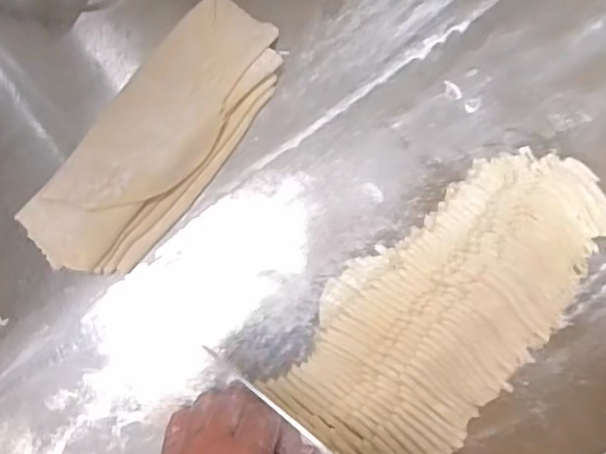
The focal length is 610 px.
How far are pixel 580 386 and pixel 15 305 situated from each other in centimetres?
40.7

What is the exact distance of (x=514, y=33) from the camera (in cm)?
47.9

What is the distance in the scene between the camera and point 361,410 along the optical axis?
0.420m

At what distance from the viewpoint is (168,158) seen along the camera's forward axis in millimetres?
429

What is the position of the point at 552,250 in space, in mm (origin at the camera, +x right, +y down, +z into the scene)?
(162, 17, 452)

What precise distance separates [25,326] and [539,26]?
0.437 meters

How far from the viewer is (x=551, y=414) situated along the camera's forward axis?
0.449 meters

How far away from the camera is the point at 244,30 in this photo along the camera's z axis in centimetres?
44.8

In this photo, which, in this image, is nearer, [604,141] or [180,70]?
[180,70]

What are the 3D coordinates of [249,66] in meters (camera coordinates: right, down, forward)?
(-0.041, -0.114, 0.442)

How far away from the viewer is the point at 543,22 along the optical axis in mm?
482

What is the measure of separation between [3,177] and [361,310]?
11.72 inches

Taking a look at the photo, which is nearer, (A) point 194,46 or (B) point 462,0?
(A) point 194,46

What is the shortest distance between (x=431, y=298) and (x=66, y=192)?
26.5 centimetres

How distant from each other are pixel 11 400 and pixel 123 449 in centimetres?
9.5

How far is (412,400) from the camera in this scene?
0.421 meters

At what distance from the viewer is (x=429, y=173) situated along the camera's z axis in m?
0.465

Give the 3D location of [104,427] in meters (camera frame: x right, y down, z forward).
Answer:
(-0.148, 0.150, 0.434)

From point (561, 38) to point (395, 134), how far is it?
0.132m

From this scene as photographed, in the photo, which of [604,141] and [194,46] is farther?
[604,141]

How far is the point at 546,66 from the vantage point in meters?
0.477
